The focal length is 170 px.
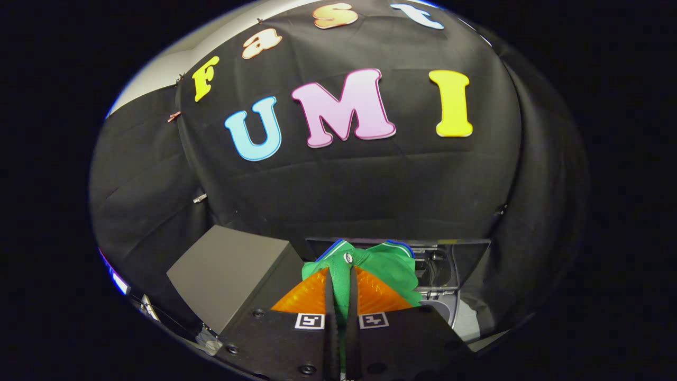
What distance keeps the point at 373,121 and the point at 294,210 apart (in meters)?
0.627

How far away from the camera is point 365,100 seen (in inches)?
20.73

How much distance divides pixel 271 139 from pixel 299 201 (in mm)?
373

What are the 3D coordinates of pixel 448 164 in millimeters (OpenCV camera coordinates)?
(430, -155, 594)

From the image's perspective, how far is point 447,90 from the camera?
42.2 cm

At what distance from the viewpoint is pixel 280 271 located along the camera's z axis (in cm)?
32.1

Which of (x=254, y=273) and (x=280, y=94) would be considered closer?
(x=254, y=273)

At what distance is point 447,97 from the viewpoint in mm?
441

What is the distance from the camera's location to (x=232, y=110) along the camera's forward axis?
609mm

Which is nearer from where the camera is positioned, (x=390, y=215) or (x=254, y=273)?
(x=254, y=273)

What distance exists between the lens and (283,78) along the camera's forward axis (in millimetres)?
506

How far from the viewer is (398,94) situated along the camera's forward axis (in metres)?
0.486

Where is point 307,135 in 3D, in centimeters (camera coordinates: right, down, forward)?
(-14.1, -29.0, 65.5)

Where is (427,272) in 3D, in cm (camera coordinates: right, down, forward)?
(17.5, 17.5, 29.5)

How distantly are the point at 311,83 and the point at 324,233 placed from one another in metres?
0.851

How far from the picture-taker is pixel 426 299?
1.110 ft

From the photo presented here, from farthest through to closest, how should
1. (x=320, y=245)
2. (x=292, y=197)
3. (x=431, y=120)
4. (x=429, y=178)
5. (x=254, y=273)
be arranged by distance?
(x=292, y=197) > (x=429, y=178) > (x=431, y=120) > (x=320, y=245) > (x=254, y=273)

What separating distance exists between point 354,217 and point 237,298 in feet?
2.223

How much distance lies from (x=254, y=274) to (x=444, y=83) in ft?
2.829

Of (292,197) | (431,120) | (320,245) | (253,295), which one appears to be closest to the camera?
(253,295)

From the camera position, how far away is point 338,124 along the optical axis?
604mm

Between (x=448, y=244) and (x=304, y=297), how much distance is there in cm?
26.4
